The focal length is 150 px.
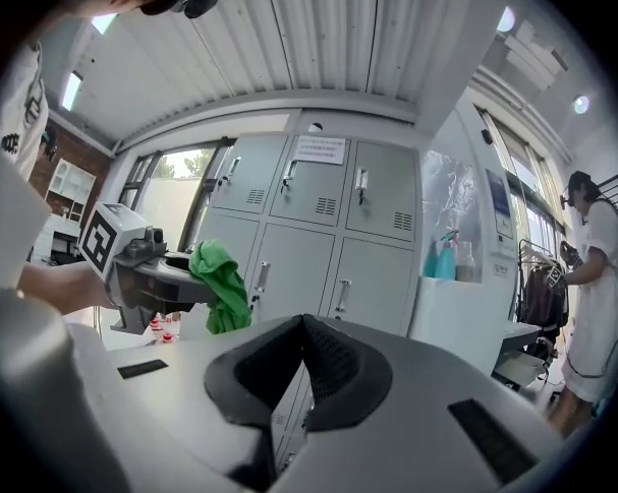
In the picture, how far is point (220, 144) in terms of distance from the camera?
1.583m

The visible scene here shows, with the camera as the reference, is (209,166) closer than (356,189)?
No

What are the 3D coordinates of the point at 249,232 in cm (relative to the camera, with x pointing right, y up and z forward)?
(-23.6, 5.7, 58.8)

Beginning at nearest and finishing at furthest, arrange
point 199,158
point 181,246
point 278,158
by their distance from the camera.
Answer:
point 278,158, point 181,246, point 199,158

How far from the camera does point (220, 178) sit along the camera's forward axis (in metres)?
0.655

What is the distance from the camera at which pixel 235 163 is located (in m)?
0.662

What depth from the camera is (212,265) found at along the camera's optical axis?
0.140m

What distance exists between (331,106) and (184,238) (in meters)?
2.061

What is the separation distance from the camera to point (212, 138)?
1652mm

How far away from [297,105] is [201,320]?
1892 mm

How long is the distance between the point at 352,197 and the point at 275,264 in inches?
15.25

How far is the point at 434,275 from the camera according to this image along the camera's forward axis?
52.0 centimetres

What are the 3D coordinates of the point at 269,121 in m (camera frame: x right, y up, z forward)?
(-0.424, 1.352, 1.349)

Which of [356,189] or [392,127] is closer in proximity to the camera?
[356,189]

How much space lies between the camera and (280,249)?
56.2 centimetres

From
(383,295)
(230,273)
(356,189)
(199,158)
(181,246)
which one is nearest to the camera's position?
(230,273)

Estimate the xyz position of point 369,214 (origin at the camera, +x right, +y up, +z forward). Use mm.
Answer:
(223, 117, 544)

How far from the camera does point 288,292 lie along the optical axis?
1.746 feet

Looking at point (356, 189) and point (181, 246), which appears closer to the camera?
point (356, 189)

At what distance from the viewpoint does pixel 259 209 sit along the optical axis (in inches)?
23.64

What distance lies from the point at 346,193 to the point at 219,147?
1.941 m

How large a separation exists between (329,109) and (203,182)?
1607 mm

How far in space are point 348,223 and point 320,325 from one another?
49.6 centimetres
